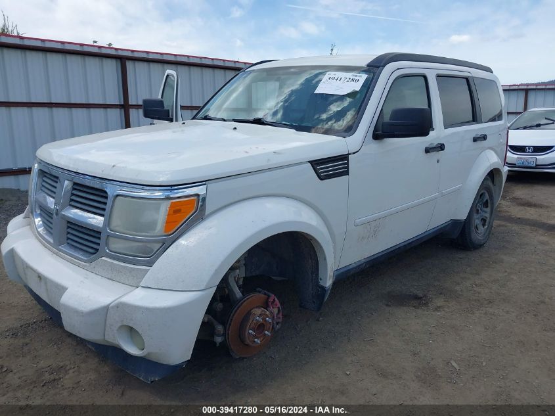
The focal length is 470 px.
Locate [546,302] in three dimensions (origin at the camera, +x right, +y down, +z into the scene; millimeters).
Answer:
(2244, 788, 3938)

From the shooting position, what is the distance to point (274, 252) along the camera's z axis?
10.6ft

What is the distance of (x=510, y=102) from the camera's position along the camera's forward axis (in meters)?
19.3

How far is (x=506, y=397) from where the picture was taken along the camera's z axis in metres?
2.67

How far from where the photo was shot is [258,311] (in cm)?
281

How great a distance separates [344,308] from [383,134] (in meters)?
1.41

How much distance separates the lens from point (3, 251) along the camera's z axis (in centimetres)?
299

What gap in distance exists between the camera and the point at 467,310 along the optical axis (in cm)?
379

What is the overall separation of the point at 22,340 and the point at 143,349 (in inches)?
56.1

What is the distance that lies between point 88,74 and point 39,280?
7.44 m

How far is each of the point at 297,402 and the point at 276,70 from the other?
8.89ft

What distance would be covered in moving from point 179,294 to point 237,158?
777mm

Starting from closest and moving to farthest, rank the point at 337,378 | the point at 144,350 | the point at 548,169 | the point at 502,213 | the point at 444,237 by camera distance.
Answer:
1. the point at 144,350
2. the point at 337,378
3. the point at 444,237
4. the point at 502,213
5. the point at 548,169

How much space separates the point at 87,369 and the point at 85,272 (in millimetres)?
763

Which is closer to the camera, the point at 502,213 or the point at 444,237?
the point at 444,237

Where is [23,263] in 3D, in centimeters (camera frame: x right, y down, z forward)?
(-148, 33, 277)

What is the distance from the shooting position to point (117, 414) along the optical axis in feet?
8.14

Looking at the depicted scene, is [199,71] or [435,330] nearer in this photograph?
[435,330]

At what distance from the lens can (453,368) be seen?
9.70 feet

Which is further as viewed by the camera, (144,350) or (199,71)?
(199,71)

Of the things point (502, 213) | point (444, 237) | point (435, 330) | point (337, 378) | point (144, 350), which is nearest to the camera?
point (144, 350)

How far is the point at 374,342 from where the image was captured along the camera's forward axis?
327 centimetres

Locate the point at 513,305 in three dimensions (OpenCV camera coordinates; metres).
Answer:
(1.94, 0.80, 3.89)
